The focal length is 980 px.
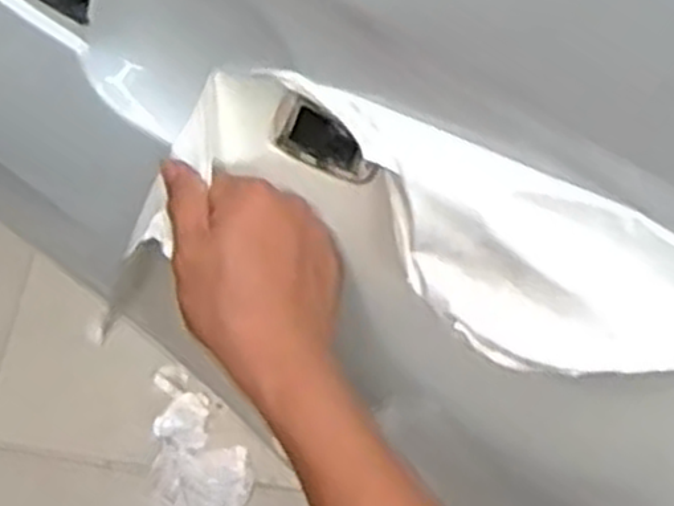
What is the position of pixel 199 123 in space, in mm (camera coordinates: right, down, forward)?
(-77, -72, 539)

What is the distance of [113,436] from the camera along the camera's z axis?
1623 millimetres

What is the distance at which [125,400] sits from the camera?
1.648m

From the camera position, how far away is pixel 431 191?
0.458m

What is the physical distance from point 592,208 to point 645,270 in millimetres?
36

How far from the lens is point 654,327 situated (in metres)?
0.447

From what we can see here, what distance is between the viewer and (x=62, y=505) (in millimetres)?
1572

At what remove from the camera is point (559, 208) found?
0.446 m

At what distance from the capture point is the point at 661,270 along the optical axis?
44.9 centimetres

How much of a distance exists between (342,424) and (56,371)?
1.318 metres

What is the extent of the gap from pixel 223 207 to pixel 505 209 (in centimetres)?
14.4

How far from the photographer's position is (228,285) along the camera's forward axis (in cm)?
47.1

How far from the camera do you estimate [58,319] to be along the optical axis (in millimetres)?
1705

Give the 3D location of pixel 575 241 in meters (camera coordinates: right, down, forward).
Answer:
(0.106, -0.006, 0.449)

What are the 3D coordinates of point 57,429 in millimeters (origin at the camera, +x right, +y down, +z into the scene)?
(-465, 292, 1633)
